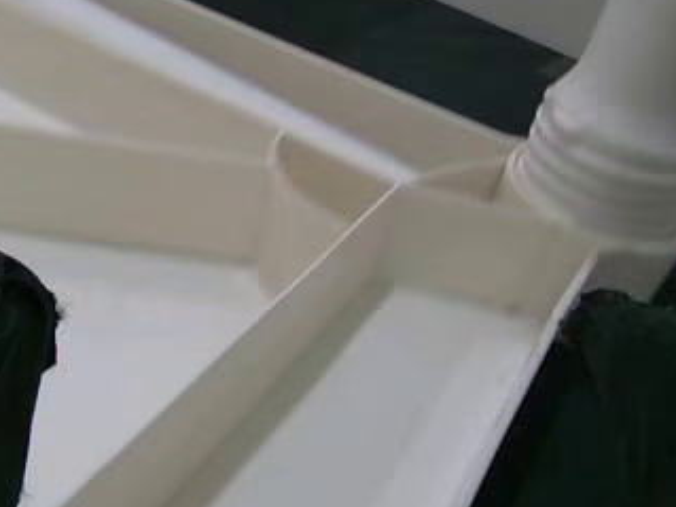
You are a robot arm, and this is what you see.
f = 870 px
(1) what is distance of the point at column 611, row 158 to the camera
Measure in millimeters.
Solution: ~273mm
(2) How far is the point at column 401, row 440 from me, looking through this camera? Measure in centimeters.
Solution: ~21.9cm
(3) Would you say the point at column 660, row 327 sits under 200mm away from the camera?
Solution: yes
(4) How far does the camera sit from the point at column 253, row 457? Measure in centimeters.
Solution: ~20.3cm
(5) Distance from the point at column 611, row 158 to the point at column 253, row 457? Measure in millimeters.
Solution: ~146mm
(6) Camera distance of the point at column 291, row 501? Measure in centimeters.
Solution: ~19.5cm
